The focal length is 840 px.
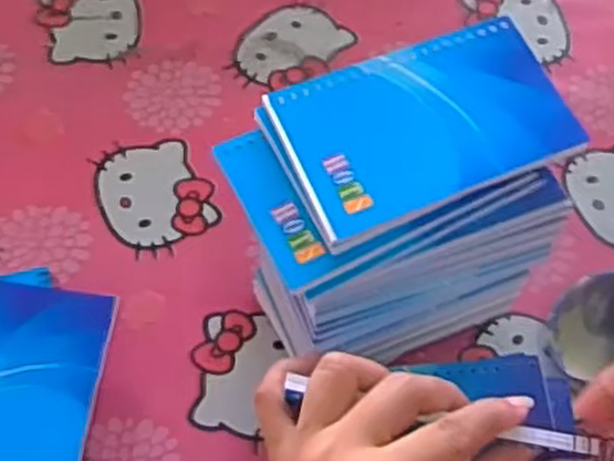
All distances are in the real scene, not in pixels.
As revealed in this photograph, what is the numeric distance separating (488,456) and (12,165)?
0.388 metres

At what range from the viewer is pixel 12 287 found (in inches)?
19.88

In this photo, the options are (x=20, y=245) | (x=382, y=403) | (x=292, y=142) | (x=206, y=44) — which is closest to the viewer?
(x=382, y=403)

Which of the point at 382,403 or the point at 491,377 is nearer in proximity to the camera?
the point at 382,403

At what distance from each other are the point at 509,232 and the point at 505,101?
0.207 feet

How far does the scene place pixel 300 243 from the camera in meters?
0.375

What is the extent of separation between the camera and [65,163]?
574 mm

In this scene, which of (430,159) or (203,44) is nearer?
(430,159)

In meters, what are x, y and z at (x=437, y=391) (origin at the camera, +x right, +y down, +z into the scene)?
(0.053, 0.065, 0.338)

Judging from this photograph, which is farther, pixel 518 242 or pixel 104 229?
pixel 104 229

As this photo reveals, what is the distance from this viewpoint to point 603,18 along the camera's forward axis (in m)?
0.636

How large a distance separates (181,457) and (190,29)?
12.36 inches

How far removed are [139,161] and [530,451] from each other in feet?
1.116

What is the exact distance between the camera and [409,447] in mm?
306

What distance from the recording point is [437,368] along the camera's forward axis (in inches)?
16.81

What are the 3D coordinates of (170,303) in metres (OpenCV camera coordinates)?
(-0.086, 0.046, 0.533)

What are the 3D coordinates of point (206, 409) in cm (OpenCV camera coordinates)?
(-6.0, 10.7, 50.0)

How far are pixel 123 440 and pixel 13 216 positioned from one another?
170 millimetres

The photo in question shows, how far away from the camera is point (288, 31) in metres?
0.628

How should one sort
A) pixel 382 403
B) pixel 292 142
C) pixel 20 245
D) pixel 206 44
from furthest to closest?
pixel 206 44
pixel 20 245
pixel 292 142
pixel 382 403

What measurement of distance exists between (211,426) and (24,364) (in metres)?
0.114

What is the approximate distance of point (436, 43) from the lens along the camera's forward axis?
412 mm

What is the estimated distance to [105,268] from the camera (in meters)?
0.539
